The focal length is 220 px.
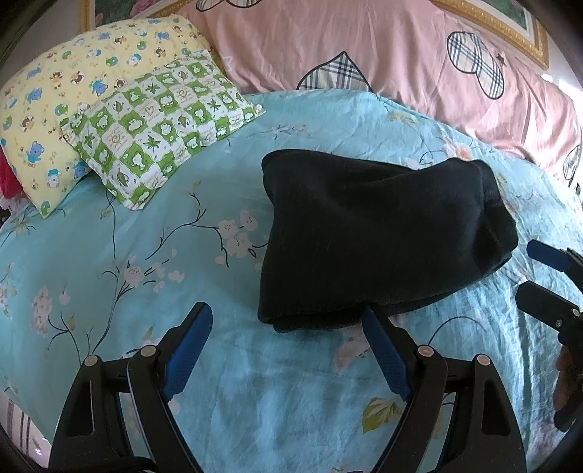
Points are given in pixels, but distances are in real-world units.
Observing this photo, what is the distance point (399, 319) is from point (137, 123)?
0.42 m

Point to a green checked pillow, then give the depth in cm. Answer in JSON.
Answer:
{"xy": [156, 127], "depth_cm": 27.8}

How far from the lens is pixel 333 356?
14.0cm

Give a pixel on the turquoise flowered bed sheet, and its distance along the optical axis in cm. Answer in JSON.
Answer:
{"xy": [182, 254], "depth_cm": 20.7}

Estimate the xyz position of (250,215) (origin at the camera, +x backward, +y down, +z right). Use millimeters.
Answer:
(-238, -30, -39)

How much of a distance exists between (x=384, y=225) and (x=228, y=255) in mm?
138

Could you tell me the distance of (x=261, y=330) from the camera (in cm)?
15.5

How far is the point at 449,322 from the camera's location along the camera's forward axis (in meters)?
0.15

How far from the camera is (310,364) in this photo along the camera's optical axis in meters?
0.14

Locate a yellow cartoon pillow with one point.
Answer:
[72,94]

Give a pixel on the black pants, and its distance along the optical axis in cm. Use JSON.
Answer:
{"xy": [375, 237], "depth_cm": 13.6}

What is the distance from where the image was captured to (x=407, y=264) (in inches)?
4.98

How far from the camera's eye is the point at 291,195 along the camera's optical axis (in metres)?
0.16

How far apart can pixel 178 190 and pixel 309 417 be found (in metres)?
0.30

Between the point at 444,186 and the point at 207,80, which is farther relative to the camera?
the point at 207,80

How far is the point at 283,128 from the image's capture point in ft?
1.26

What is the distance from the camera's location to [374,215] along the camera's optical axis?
0.480ft

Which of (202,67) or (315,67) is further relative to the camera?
(315,67)

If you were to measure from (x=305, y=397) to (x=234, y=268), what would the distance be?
122 millimetres

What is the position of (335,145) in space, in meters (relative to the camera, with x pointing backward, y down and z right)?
(-0.332, -0.159, 0.080)

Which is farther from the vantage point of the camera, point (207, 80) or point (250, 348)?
point (207, 80)
